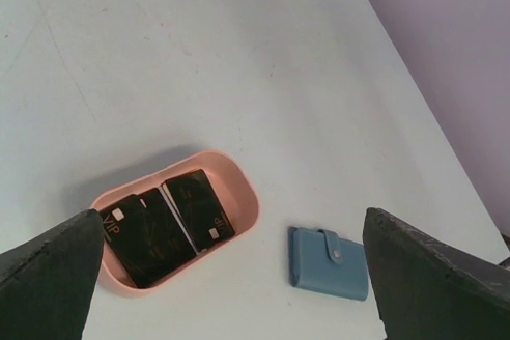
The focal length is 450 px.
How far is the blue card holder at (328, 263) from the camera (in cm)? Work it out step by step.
True span ≈ 7.8 cm
Edge pixels: (323, 293), (334, 232)
Span in the image = √((334 - 323)² + (293 - 232)²) = 62 px
Depth = focal length × true span / span in the image = 450 × 7.8 / 62 = 56.6 cm
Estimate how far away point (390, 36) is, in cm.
97.3
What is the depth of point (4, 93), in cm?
44.6
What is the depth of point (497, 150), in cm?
84.7
